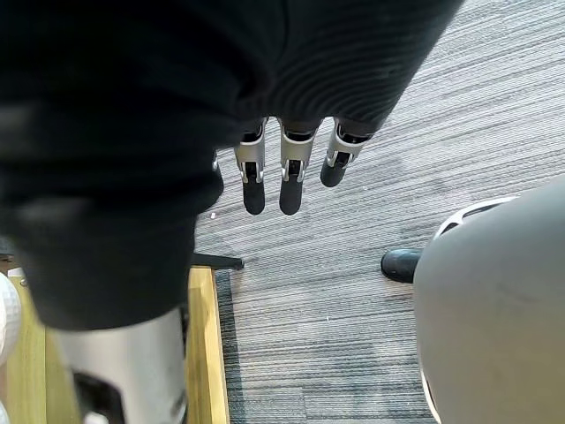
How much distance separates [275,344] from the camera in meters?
0.571

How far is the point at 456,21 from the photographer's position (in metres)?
0.530

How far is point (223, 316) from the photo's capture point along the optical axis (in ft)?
2.041

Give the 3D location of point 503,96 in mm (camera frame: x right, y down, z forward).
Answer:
(421, -232, 485)

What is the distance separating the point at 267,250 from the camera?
60.6cm

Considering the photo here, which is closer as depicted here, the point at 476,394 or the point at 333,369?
the point at 476,394

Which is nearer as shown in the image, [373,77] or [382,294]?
[373,77]

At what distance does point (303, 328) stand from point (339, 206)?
10.47 inches

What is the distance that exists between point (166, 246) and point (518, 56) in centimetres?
71.4

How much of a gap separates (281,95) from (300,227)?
526 mm

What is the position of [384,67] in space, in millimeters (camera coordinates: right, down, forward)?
(26, -37, 63)

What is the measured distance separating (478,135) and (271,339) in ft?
1.875

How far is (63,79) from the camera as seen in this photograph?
0.034 m

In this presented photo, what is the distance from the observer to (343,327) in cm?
52.7

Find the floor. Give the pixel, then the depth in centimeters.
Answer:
(459, 160), 49.8 centimeters

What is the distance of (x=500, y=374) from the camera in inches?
4.11

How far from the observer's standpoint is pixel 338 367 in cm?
52.0
